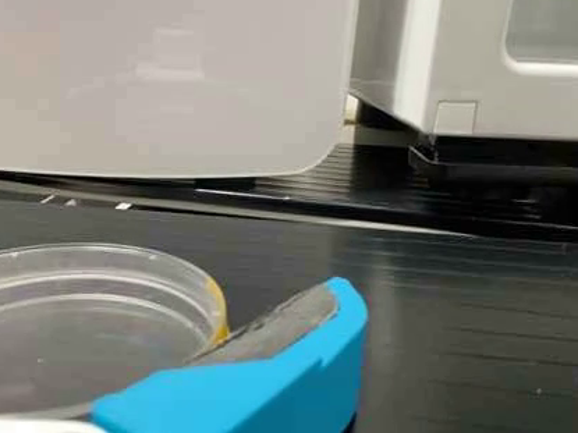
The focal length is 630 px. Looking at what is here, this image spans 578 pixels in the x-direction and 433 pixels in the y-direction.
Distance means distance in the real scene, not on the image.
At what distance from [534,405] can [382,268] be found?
3.44 inches

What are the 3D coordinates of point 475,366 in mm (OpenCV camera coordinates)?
(54, 44, 185)

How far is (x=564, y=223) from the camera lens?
1.065 ft

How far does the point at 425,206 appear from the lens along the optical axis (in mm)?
344

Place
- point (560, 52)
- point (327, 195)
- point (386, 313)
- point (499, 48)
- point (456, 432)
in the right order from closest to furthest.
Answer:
point (456, 432) → point (386, 313) → point (499, 48) → point (327, 195) → point (560, 52)

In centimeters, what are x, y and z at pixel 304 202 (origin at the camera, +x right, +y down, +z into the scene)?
(0.8, -0.8, 34.1)

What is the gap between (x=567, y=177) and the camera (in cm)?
30.7

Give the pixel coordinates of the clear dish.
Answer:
(25, 337)

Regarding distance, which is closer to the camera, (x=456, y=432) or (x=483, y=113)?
(x=456, y=432)

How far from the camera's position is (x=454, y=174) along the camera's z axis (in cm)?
30.8

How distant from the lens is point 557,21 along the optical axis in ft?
1.838

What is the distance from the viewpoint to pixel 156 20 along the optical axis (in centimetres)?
31.0

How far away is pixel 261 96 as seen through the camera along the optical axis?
326mm

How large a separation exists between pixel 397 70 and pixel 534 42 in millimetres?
286

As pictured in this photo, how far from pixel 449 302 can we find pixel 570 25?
43.3 cm

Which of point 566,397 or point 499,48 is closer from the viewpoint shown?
point 566,397

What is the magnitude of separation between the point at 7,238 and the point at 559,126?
10.04 inches

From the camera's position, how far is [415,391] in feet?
0.563
